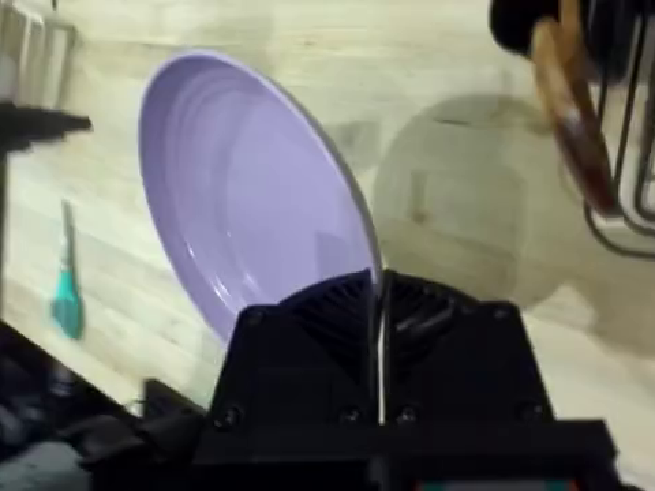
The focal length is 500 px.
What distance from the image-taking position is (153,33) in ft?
2.111

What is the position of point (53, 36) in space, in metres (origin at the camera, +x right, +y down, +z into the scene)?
(-0.392, -0.303, 0.753)

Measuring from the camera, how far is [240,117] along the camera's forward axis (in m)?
0.222

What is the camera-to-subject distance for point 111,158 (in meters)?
0.718

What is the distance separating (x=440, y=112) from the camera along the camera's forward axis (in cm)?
41.6

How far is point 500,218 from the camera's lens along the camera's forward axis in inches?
15.44

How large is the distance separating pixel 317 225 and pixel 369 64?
0.964ft

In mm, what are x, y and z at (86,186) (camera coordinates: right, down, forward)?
(-350, -87, 763)

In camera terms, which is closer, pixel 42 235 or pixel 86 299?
pixel 86 299

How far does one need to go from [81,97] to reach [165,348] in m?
0.386

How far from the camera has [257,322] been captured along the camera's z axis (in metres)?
0.149

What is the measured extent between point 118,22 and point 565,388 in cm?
69.2

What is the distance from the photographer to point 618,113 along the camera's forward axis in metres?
0.333

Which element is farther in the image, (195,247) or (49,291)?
(49,291)

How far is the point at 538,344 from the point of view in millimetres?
382

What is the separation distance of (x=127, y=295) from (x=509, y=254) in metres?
0.538

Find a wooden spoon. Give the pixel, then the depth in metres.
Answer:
(572, 109), 0.138 metres
